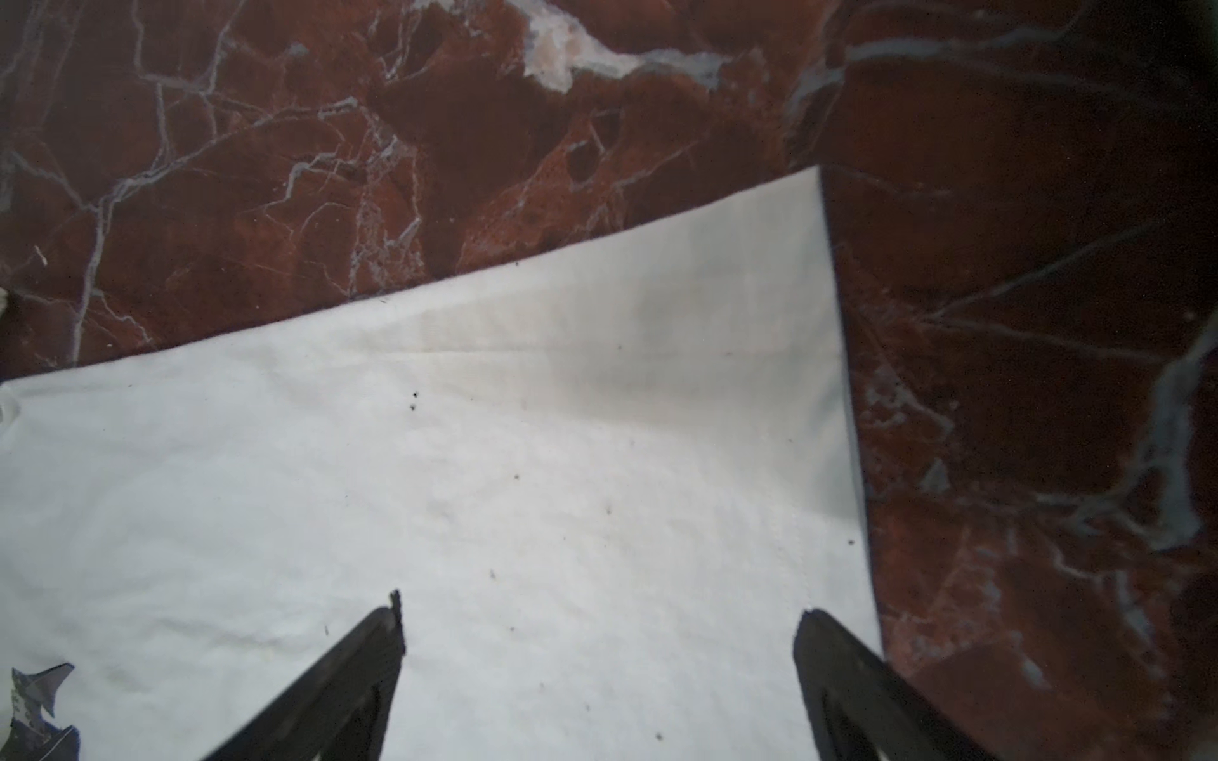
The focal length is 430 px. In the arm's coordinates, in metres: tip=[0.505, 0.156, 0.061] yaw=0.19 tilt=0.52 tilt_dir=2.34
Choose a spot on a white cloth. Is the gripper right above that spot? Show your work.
White cloth: at (547, 442)
Where the gripper would land: (632, 544)
Error right in the picture ~ -0.029 m
Error up in the picture ~ 0.030 m
Picture right, in the arm's axes = (cos(yaw), sin(yaw)) = (cos(0.19), sin(0.19)) = (0.982, 0.189)
Picture up, in the arm's axes = (-sin(yaw), cos(yaw)) = (-0.189, 0.982)
Move = error right * picture right + error up * picture up = -0.029 * (0.982, 0.189) + 0.030 * (-0.189, 0.982) = (-0.034, 0.024) m
Target = tip + move = (0.505, 0.156) + (-0.034, 0.024) = (0.471, 0.180) m
Distance to move = sqrt((-0.034)**2 + 0.024**2) = 0.042 m
Lined up (within 0.02 m)? 0.042 >= 0.02, so no
